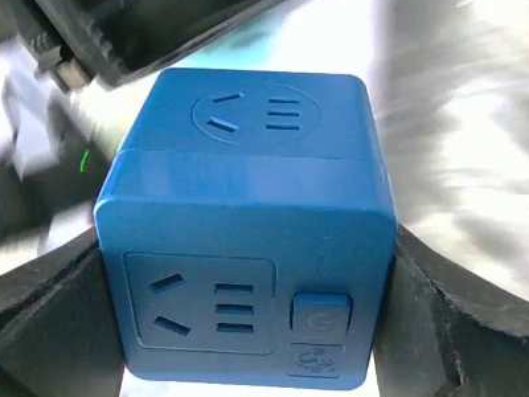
Side to side, the width of the blue cube adaptor is about 0.059m.
